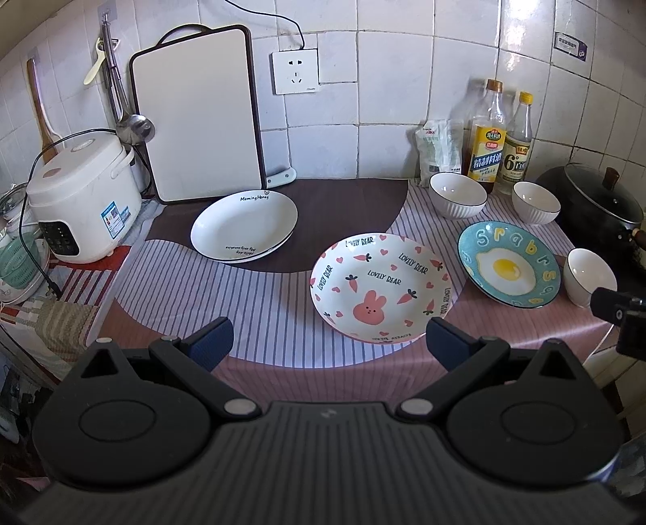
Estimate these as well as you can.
The cutting board at pixel [197, 113] doesn't move. Which direction in the frame, up or down, does the white plates at pixel [244, 226] have to travel to reach it?
Answer: Up.
Tell me which way the cutting board at pixel [197, 113] should move sideways to be centred in the frame.
Answer: Right.
Moving the rabbit plate at pixel [382, 286] toward the cutting board at pixel [197, 113]: up or down, as seen in the picture?
Answer: Up.
